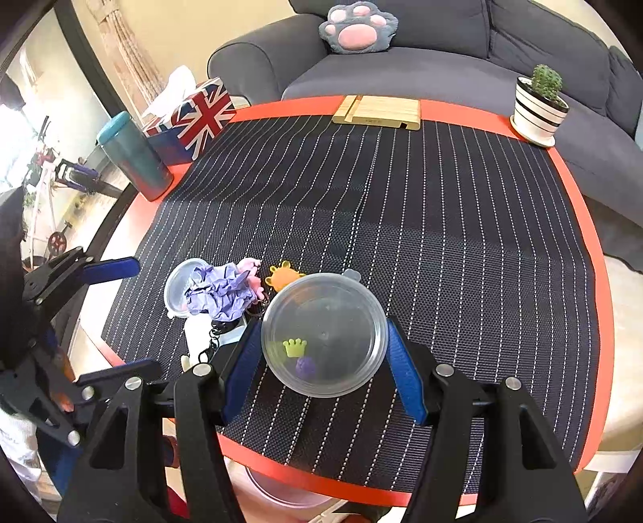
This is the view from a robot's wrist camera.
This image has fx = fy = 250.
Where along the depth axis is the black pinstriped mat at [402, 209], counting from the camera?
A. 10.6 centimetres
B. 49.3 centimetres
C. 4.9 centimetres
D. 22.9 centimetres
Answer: D
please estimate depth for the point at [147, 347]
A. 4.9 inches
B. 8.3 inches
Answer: B
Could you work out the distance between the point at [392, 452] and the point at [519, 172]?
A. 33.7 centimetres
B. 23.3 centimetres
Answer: A
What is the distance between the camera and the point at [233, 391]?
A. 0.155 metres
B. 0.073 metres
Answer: B
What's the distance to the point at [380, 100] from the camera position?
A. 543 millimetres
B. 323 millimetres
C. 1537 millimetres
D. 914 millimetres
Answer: B
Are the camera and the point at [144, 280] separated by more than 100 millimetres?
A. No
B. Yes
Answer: B
